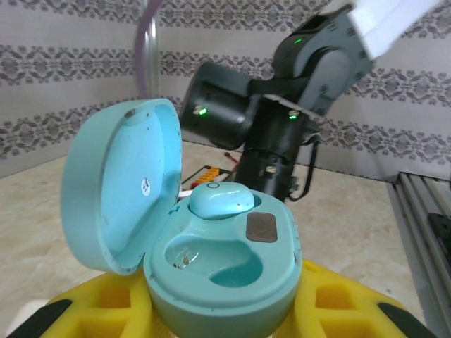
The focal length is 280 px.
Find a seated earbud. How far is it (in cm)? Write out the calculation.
Position in the image: (220, 199)
Endpoints: (189, 201), (254, 201)
Size in the image = 254 - 189 = 65 px
Real size ~ 2.0 cm
Depth = focal length * real size / size in the image = 280 * 2.0 / 65 = 8.6 cm
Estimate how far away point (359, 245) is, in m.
0.41
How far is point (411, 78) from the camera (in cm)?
61.2
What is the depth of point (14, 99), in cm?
52.7
